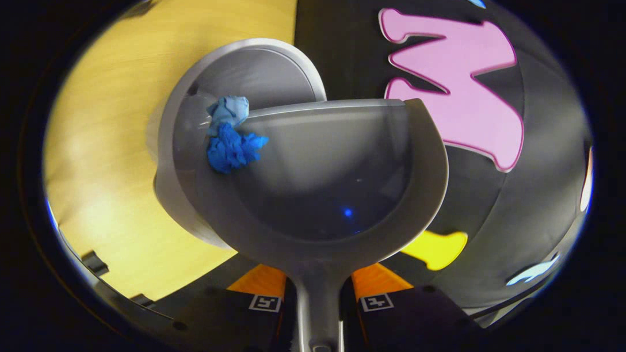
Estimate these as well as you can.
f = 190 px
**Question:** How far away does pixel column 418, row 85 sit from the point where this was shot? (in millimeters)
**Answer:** 290 mm, roughly.

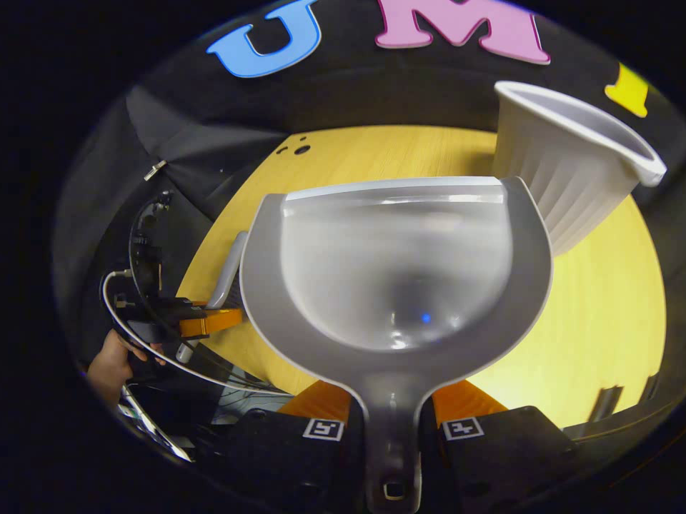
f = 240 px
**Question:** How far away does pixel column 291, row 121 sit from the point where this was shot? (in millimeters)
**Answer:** 613 mm, roughly.

